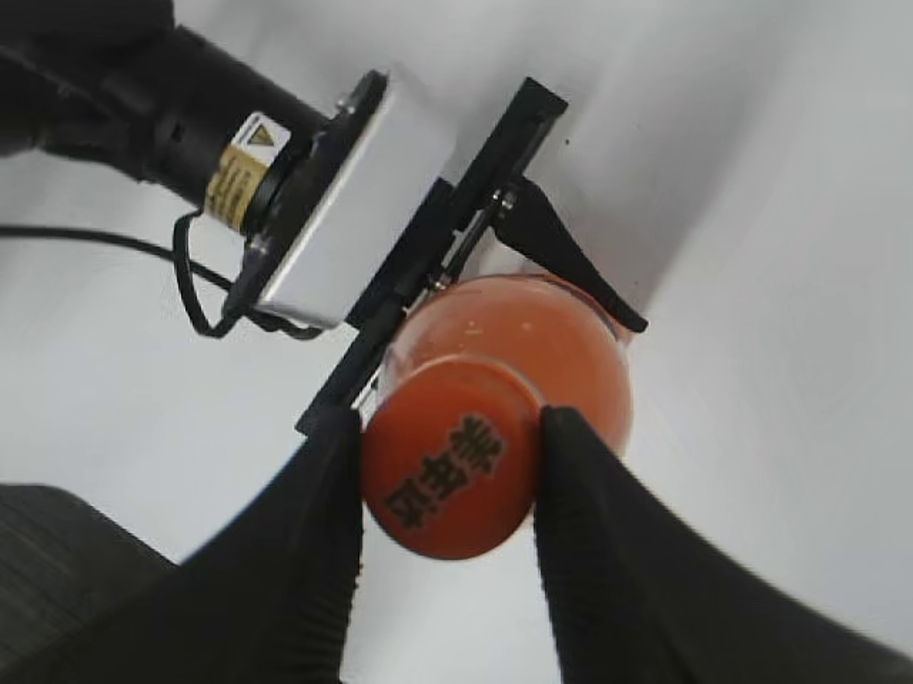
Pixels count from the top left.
Operator: From the camera, how far is the cap near (450, 475)?
Robot: 114 mm.
